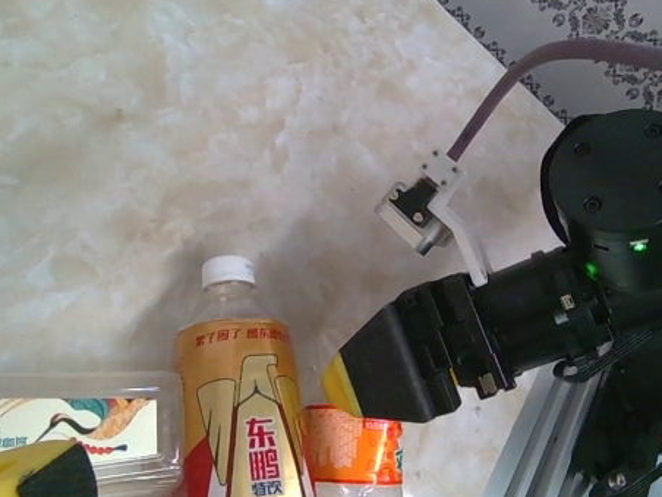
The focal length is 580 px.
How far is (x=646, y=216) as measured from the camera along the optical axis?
0.197 m

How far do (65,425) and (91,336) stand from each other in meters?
0.085

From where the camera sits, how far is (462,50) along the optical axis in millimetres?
607

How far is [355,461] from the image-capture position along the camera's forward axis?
0.306 metres

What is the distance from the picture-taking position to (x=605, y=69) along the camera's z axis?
637mm

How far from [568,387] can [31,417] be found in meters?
0.390

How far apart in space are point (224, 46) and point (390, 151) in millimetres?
158

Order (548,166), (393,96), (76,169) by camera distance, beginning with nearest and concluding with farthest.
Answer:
(548,166) < (76,169) < (393,96)

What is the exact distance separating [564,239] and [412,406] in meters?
0.104

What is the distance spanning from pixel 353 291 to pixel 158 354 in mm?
142

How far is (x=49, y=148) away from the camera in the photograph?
372mm

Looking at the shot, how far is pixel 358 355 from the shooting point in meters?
0.286

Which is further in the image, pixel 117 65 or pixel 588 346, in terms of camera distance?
pixel 117 65

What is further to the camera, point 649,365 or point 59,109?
point 649,365

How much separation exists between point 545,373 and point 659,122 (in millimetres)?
291

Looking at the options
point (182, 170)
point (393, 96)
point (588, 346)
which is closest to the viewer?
point (588, 346)

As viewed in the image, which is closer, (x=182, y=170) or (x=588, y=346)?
(x=588, y=346)

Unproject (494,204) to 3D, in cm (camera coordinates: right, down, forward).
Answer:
(15.0, -4.0, 52.0)

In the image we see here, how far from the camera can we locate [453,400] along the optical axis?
0.272 metres

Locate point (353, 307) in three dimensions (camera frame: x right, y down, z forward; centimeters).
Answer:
(1.7, 4.2, 41.1)

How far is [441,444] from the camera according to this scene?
1.277 feet

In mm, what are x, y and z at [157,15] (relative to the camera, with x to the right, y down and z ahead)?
(-133, -179, 456)

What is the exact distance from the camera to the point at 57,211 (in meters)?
0.356
